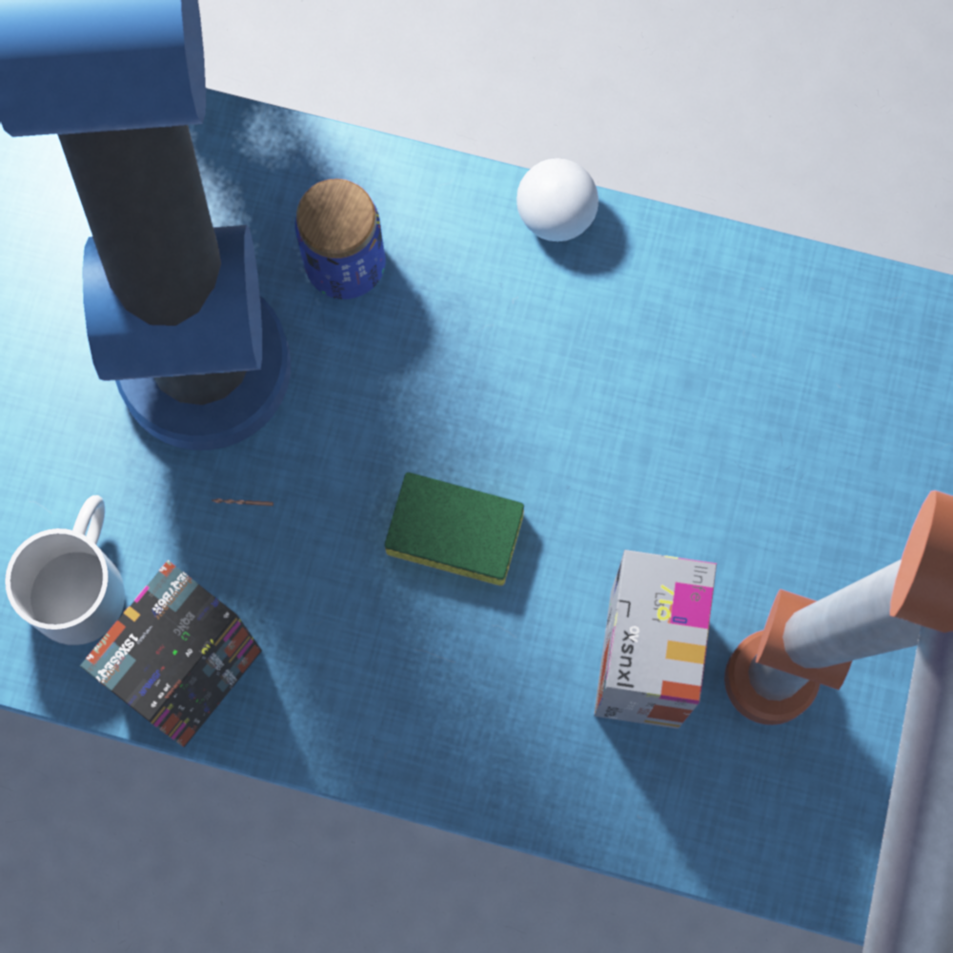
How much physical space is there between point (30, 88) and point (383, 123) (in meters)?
1.25

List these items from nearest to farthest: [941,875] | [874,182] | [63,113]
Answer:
[941,875]
[63,113]
[874,182]

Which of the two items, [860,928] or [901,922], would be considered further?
[860,928]

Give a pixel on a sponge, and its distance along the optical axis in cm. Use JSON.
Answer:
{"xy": [454, 528], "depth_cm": 154.9}

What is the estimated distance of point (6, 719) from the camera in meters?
2.21

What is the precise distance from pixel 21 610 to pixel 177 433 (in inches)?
7.34

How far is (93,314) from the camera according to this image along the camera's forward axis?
1.40 meters

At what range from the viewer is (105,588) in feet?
4.90

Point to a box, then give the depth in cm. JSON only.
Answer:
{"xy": [656, 639], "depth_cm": 139.6}

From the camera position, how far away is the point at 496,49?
2404 millimetres

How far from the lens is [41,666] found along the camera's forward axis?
5.103 ft

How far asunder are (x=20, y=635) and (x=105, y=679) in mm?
203

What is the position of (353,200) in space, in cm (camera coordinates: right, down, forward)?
(-9.6, -21.4, 153.4)

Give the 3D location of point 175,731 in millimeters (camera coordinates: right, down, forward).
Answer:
(-224, 190, 1473)

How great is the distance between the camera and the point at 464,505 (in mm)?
1554

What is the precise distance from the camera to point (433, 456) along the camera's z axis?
159.6cm

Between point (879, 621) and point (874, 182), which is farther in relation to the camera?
point (874, 182)

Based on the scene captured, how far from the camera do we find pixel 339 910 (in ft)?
7.08

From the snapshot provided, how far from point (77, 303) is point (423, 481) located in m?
0.33
